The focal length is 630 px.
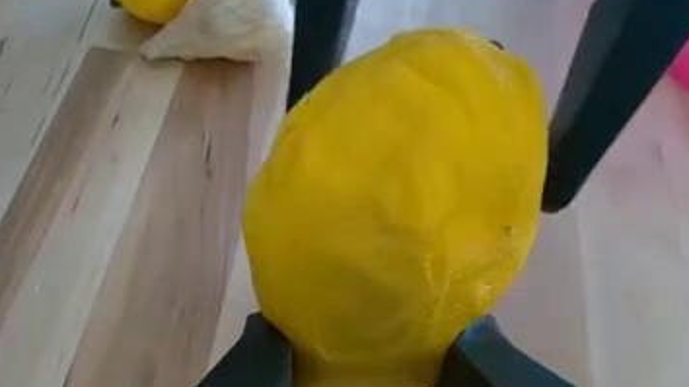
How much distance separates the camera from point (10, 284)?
214 mm

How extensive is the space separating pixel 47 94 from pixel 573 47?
25.4 centimetres

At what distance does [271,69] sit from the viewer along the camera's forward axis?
294mm

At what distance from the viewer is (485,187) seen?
0.304 feet

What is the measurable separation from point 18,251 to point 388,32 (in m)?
0.197

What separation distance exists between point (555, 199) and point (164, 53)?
8.49 inches

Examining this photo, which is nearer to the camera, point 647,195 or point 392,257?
point 392,257

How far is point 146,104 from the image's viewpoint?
271 millimetres

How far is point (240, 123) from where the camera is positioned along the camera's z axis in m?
0.272

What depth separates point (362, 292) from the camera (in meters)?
0.090

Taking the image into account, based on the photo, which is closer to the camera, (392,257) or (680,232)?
(392,257)

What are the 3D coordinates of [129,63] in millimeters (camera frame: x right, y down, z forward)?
(-97, -58, 284)

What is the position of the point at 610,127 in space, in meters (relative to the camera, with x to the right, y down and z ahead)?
(0.045, -0.011, 0.110)

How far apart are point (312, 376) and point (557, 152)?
57 millimetres

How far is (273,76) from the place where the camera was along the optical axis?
0.291m

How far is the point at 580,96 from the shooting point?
0.111m

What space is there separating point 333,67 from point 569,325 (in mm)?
165

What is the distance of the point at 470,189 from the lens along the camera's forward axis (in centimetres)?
9.1

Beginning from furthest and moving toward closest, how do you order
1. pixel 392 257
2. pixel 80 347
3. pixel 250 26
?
pixel 250 26
pixel 80 347
pixel 392 257

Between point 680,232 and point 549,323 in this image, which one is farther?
point 680,232

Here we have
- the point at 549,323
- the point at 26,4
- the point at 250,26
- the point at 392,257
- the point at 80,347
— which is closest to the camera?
the point at 392,257

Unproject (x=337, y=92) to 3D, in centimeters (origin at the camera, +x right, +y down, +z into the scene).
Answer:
(-0.1, -1.5, 9.5)
